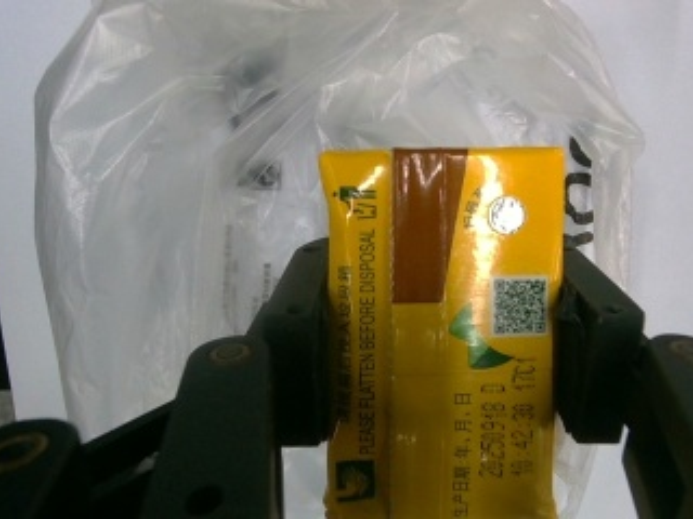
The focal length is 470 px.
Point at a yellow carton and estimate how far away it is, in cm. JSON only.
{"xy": [447, 215], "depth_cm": 7.9}
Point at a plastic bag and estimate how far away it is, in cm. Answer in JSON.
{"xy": [202, 91], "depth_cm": 18.9}
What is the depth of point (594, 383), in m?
0.076
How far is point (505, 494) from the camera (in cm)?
8.2
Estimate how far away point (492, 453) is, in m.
0.082
